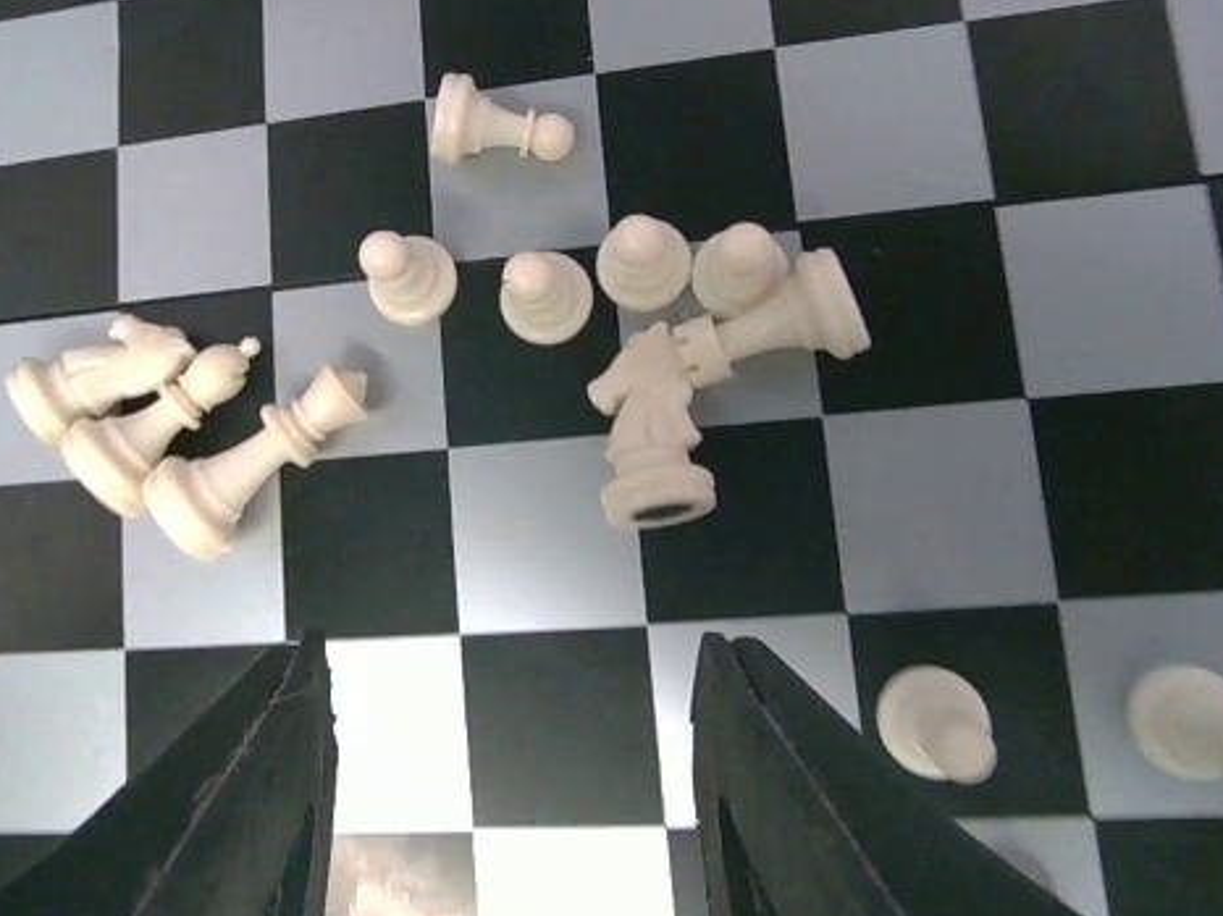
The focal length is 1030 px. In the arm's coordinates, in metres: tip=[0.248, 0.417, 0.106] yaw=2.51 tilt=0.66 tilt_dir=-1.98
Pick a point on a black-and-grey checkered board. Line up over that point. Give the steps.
Black-and-grey checkered board: pixel (1003, 59)
Going straight down, the gripper lands at: (590, 624)
Gap right in the picture ≈ 0.072 m
Gap up in the picture ≈ 0.092 m
Picture right, in the arm's axes = (cos(yaw), sin(yaw)) = (cos(2.51), sin(2.51)) = (-0.807, 0.590)
Picture up, in the arm's axes = (-sin(yaw), cos(yaw)) = (-0.590, -0.807)
Move = gap right × picture right + gap up × picture up = 0.072 × (-0.807, 0.590) + 0.092 × (-0.590, -0.807) = (-0.112, -0.032) m
Goal = tip + move = (0.248, 0.417) + (-0.112, -0.032) = (0.136, 0.385) m
Length of the move = √((-0.112)² + (-0.032)²) = 0.116 m
Lined up to begin with (within 0.02 m)? 0.116 ≥ 0.02, so no
